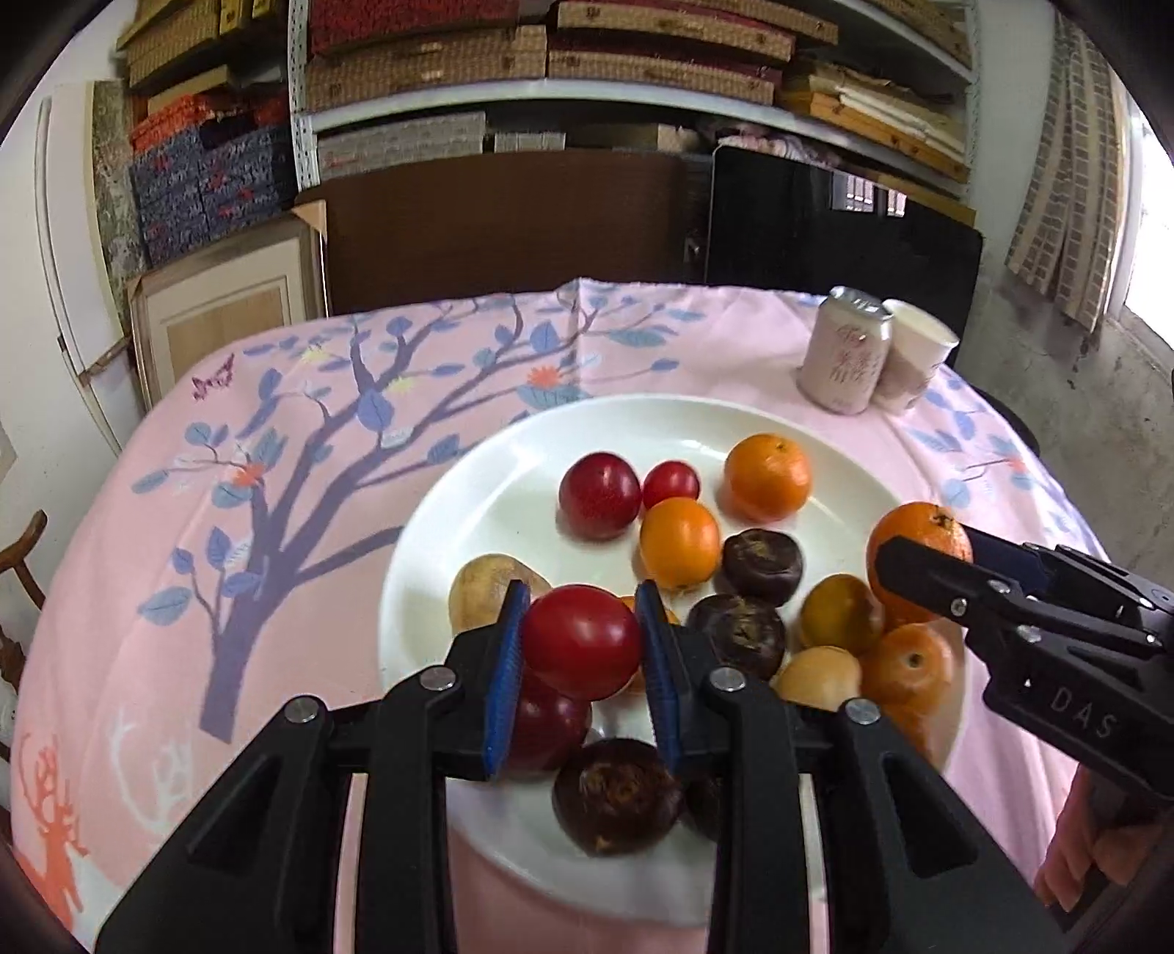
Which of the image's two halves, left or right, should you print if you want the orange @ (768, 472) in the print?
right
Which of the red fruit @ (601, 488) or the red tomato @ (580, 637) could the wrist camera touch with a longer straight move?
the red fruit
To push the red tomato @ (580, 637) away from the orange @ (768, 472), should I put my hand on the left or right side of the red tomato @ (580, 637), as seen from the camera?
right
